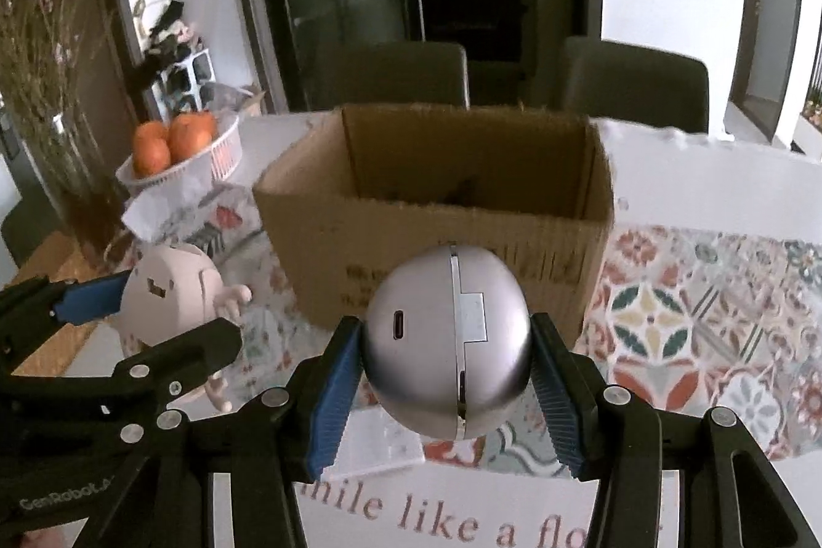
open gripper how much for the silver ball-shaped gadget at pixel <447, 344>? No need to be exact.
5 centimeters
Which one is more distant from the lens: the silver ball-shaped gadget at pixel <447, 344> or the pink toy at pixel <170, 294>?
the pink toy
Work out which of the patterned cloth at pixel <745, 294> and the table at pixel <714, 177> is closer to the camera.
the patterned cloth
